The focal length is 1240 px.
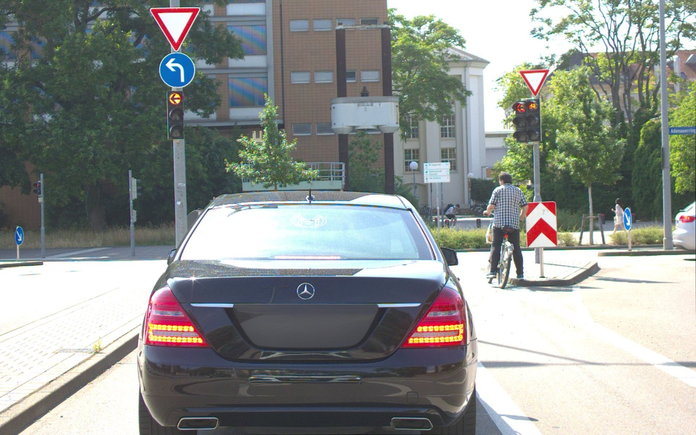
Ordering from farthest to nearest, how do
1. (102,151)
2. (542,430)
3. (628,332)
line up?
(102,151)
(628,332)
(542,430)

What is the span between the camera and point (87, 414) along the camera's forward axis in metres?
8.45

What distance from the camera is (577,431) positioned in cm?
803

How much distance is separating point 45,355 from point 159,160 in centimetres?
4955

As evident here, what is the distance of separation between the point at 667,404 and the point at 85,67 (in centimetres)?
5142

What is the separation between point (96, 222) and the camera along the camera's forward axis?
2525 inches

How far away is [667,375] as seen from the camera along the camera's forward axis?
10.5m

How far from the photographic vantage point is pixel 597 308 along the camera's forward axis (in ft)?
53.8

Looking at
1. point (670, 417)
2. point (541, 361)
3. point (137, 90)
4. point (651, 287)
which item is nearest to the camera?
point (670, 417)

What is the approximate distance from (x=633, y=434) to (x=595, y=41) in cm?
7336

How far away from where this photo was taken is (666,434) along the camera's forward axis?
7925 millimetres

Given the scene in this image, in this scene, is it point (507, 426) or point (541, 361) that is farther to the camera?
point (541, 361)

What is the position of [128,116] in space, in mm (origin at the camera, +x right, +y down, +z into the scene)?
(-10452, -4594, 59710)

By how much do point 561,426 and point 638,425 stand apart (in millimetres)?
503

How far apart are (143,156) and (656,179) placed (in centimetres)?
2832

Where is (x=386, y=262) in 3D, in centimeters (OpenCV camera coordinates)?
(22, 26, 663)

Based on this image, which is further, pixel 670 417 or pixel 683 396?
pixel 683 396

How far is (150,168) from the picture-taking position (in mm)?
60360

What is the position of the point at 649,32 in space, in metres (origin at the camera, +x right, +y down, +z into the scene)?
(18.32, -10.81, 75.04)

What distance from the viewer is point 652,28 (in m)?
76.8

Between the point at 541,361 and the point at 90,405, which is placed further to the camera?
the point at 541,361

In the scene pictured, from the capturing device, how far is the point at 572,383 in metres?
10.2

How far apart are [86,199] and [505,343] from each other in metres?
60.5
